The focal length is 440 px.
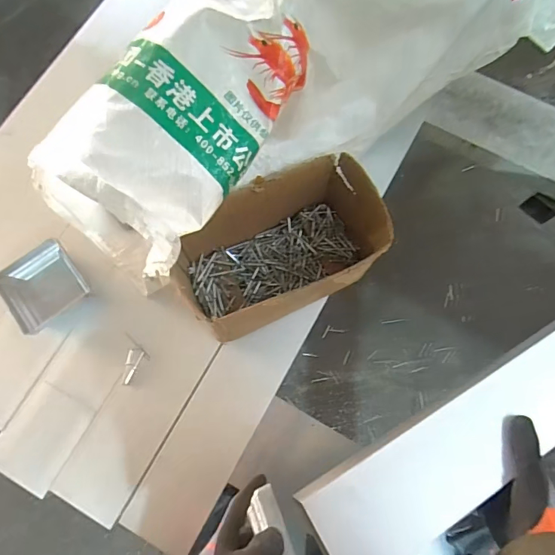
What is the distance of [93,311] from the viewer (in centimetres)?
62.2

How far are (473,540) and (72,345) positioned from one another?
619 mm

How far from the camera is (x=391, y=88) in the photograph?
559 mm

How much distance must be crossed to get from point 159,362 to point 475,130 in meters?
0.698

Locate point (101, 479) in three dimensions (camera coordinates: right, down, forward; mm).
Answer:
(-233, 267, 578)

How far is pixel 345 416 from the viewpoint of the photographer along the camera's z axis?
4.162ft

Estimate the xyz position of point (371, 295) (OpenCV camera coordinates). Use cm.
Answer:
(33.2, 6.3, 155.3)

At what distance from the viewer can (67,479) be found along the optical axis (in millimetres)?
581

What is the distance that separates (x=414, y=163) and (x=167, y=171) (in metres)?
1.200

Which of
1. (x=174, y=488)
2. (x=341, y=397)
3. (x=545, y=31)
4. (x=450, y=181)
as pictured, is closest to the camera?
(x=174, y=488)

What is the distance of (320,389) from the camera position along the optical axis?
1.314 m

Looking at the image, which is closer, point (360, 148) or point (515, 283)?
point (360, 148)

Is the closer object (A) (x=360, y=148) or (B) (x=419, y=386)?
(A) (x=360, y=148)

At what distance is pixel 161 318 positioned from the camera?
625 mm

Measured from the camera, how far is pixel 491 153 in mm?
789

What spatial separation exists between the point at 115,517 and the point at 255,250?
399mm

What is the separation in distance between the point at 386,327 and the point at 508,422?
817 mm

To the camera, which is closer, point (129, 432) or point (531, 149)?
point (129, 432)

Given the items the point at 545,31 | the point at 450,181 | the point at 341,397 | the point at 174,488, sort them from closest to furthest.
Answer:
the point at 174,488
the point at 545,31
the point at 341,397
the point at 450,181

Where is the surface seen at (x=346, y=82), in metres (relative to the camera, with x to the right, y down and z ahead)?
(0.084, -0.236, 0.529)

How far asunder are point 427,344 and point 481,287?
34.4 cm

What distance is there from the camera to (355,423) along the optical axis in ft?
4.125

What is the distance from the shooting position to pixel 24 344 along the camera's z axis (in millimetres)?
615
